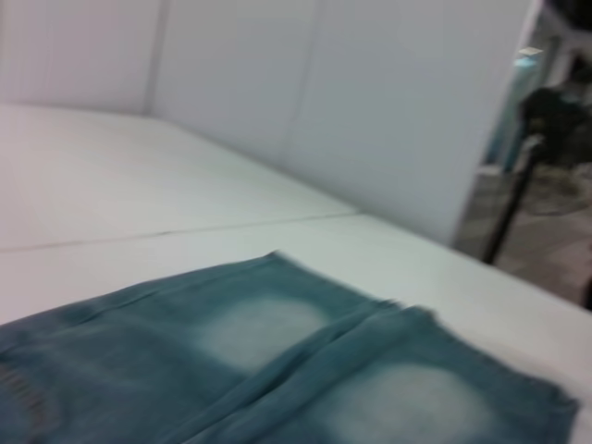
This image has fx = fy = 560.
Q1. I need to know which of the surface at (228,252) and the surface at (208,92) is farther from the camera.
A1. the surface at (208,92)

Q2. Find the depth of the white wall panel @ (389,112). In centimeters, please.
A2. 104.6 cm

Q3. Guess how far the surface at (456,166) is from the lens. In centimeters, please.
A3. 98.7 cm

Q4. What is the distance between the surface at (360,195) and the white wall panel @ (389,112), measured point to point in centimeters?
A4. 16.7 cm

Q5. the surface at (357,397) vs the surface at (64,49), which is further away
A5. the surface at (64,49)

